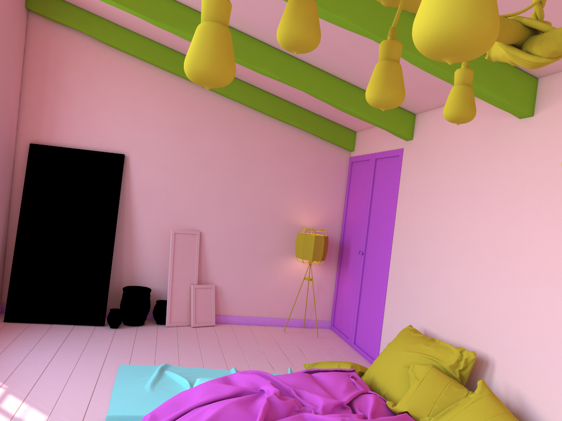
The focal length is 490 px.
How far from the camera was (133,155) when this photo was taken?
6501mm

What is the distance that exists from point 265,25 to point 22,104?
357cm

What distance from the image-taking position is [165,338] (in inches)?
233

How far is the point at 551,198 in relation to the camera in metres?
3.35

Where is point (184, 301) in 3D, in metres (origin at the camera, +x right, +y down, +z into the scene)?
(-1.31, 1.15, 6.56)

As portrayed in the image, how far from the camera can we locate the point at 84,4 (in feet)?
19.4

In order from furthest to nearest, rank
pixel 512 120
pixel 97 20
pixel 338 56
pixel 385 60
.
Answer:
pixel 97 20, pixel 338 56, pixel 512 120, pixel 385 60

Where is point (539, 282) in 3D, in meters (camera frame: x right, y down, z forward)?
(1.80, 0.46, 3.38)

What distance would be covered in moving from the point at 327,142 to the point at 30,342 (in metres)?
4.57

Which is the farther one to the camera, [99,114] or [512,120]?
[99,114]

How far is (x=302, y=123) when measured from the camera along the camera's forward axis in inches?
270

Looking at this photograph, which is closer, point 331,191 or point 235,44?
point 235,44

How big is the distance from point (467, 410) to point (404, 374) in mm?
725

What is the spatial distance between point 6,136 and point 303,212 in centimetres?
392

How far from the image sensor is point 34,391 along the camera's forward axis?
13.4 feet

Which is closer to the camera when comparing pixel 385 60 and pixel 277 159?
pixel 385 60

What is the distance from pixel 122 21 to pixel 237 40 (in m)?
2.01

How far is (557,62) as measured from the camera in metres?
3.29

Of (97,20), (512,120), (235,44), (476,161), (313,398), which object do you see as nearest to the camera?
(313,398)

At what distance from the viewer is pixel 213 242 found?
6808 millimetres

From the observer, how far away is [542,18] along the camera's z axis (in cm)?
160

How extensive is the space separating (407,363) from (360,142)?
144 inches

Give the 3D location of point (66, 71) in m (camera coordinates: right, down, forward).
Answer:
(-2.76, -1.86, 6.26)
